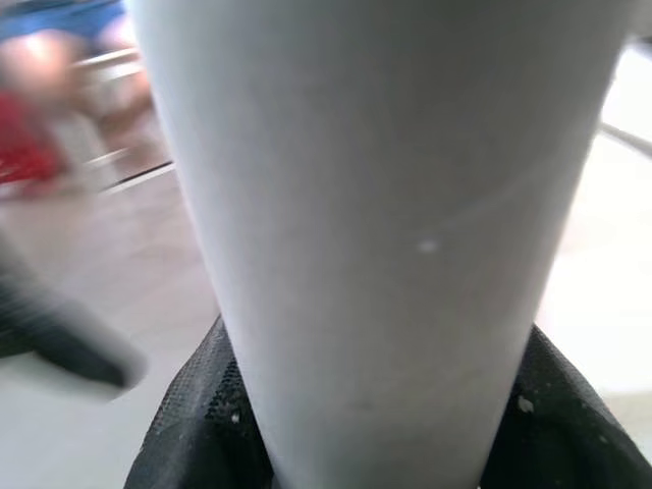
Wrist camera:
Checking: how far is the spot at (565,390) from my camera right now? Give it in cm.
~6.1 centimeters
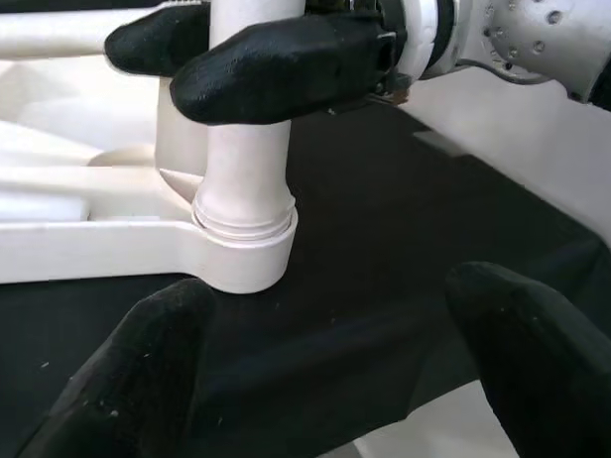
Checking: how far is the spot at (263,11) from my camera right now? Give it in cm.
~13.9 centimeters
